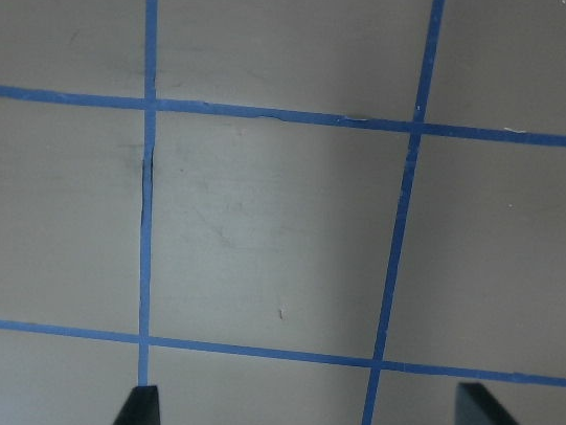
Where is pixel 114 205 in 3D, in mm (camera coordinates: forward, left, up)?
(460, 162, 7)

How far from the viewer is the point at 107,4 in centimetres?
41.6

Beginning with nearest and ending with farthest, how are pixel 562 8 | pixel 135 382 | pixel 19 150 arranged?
pixel 562 8 → pixel 19 150 → pixel 135 382

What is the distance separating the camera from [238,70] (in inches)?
16.82

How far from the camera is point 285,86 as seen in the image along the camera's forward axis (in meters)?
0.430

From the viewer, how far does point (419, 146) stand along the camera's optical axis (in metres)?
0.440

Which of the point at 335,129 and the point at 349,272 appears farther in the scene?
the point at 349,272

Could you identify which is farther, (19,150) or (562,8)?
(19,150)

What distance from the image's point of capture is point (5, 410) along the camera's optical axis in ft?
1.707

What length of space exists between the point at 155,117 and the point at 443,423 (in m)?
0.426

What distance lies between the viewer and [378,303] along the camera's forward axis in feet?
1.571

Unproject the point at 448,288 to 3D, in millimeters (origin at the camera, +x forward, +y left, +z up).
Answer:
(474, -160, -74)

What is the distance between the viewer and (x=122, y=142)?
0.445 m

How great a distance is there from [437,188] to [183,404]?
1.124 ft

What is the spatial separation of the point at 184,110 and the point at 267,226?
0.132m

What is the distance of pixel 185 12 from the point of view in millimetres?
416

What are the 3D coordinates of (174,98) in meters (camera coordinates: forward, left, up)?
(0.435, 0.098, 0.102)

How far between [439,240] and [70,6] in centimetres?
39.3

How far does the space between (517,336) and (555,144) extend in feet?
0.620

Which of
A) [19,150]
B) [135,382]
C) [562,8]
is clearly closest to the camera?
[562,8]

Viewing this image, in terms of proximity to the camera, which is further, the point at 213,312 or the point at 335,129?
the point at 213,312

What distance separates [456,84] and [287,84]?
14.7 cm

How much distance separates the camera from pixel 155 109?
1.434ft
